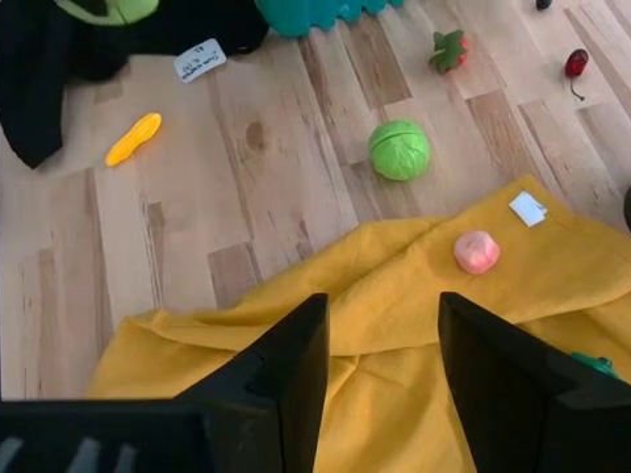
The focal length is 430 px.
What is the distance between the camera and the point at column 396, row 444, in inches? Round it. 12 inches
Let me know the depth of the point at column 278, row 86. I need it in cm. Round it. 42 centimeters
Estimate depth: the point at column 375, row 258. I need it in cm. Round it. 34 centimeters
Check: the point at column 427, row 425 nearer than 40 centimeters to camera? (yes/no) Yes
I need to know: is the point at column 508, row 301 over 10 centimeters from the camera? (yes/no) Yes
